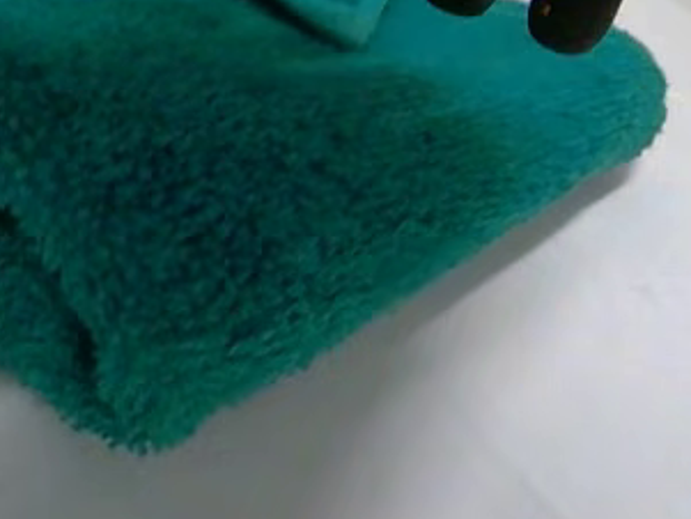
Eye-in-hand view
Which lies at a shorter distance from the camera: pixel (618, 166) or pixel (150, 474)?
pixel (150, 474)

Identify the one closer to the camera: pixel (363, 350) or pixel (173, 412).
pixel (173, 412)

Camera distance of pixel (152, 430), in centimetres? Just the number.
13.6

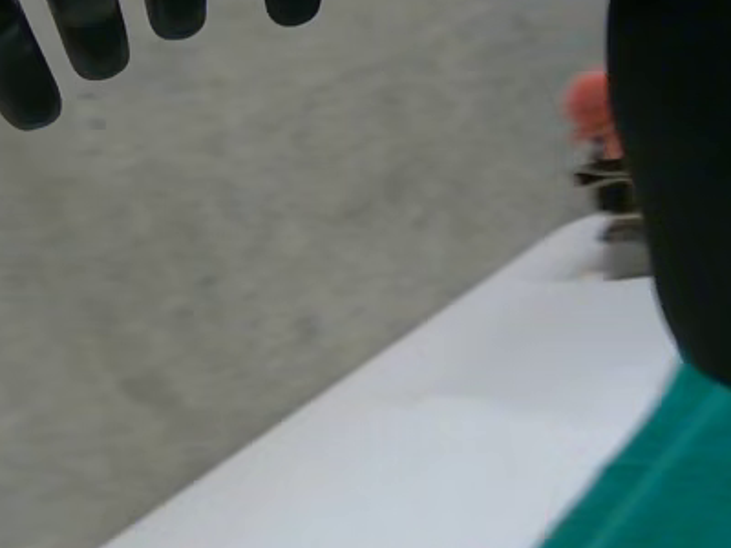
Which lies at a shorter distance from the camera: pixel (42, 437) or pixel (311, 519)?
pixel (311, 519)

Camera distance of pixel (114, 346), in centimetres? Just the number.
66.5

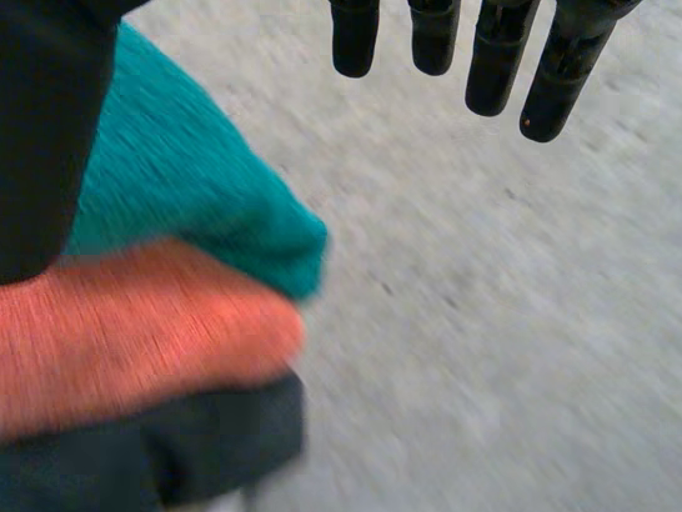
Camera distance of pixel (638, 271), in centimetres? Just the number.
55.5

